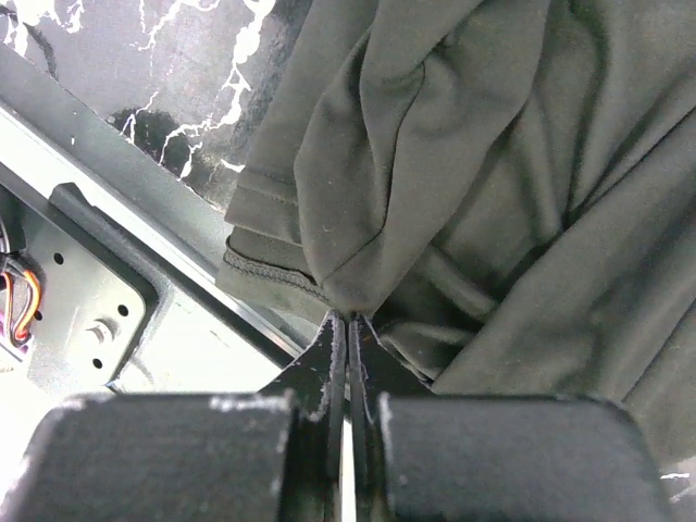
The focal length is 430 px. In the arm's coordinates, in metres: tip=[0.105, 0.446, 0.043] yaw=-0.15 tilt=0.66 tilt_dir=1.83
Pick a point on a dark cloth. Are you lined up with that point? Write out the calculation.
Dark cloth: pixel (470, 173)
Spot straight below the gripper: (365, 297)
Gap right in the picture ≈ 0.038 m
Gap up in the picture ≈ 0.050 m
Picture right, in the arm's axes = (cos(yaw), sin(yaw)) = (cos(-0.15), sin(-0.15)) = (0.989, -0.149)
Picture up, in the arm's axes = (-sin(yaw), cos(yaw)) = (0.149, 0.989)
Move = gap right × picture right + gap up × picture up = 0.038 × (0.989, -0.149) + 0.050 × (0.149, 0.989) = (0.045, 0.044) m
New position = tip + move = (0.105, 0.446) + (0.045, 0.044) = (0.150, 0.490) m
Distance to move = √(0.045² + 0.044²) = 0.063 m
Lined up (within 0.02 m)? 0.063 ≥ 0.02, so no
